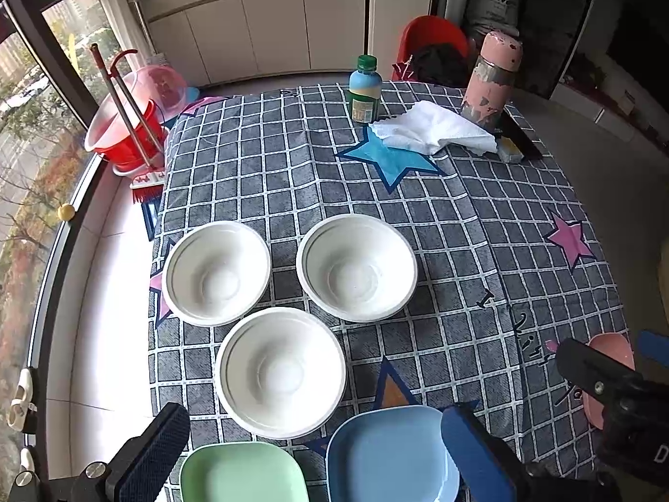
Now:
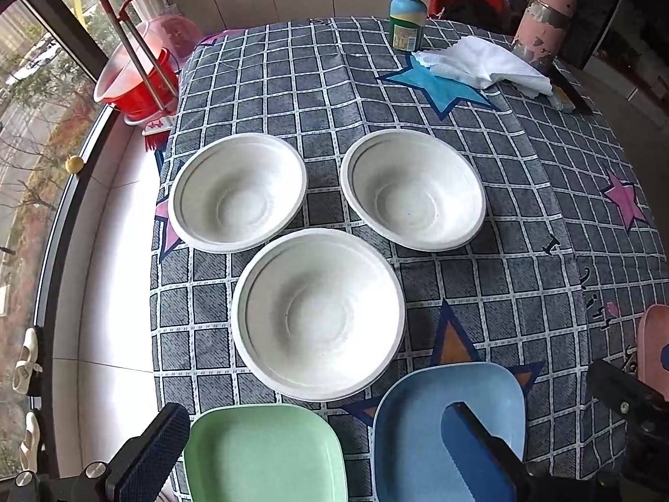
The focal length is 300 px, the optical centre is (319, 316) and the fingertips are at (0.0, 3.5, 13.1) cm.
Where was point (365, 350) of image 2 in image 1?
[318, 399]
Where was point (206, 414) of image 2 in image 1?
[197, 450]
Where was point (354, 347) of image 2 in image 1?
[309, 397]
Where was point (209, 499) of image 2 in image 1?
out of view
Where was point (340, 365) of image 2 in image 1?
[299, 411]
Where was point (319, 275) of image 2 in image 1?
[281, 343]
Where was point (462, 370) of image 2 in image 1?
[402, 412]
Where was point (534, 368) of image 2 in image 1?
[468, 406]
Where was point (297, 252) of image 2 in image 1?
[264, 326]
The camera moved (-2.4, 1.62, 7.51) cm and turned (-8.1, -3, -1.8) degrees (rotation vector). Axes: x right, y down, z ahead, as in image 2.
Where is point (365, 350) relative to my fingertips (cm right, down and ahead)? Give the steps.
Same point in image 1: (318, 399)
Lens distortion: small
Corrected for the turn = (318, 399) rotated by (8.1, 3, 1.8) degrees = (332, 355)
Parallax in x = 332 − 365 = -33 px
Pixels from centre = 332 − 319 = 13 px
Depth = (focal length × move right − pixels from centre × move ahead) ÷ parallax = (300 × (-2.4) − 13 × 7.51) ÷ (-33) = (-720 − 97.63) ÷ (-33) = -817.63 ÷ (-33) = 24.8 cm
Right of the camera = (x − centre x) × depth ÷ focal length = (365 − 319) × 24.8 ÷ 300 = 3.8 cm
Down from the camera = (y − centre y) × depth ÷ focal length = (350 − 316) × 24.8 ÷ 300 = 2.8 cm
From the fingertips = (right, down, depth) − fingertips = (3.8, 2.8, 24.8) − (0.0, 3.5, 13.1) = (3.8, -0.7, 11.7) cm
Would the fingertips close on that exact spot? no
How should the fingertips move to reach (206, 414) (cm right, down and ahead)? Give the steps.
Same point in image 1: (197, 450)
Lens distortion: too large to triangulate
Estimated depth ≈ 24.3 cm
Right of the camera ≈ -10.0 cm
Down from the camera ≈ 8.7 cm
From the fingertips = (right, down, depth) − fingertips = (-10.0, 8.7, 24.3) − (0.0, 3.5, 13.1) = (-10.0, 5.2, 11.2) cm
Would the fingertips close on that exact spot? no
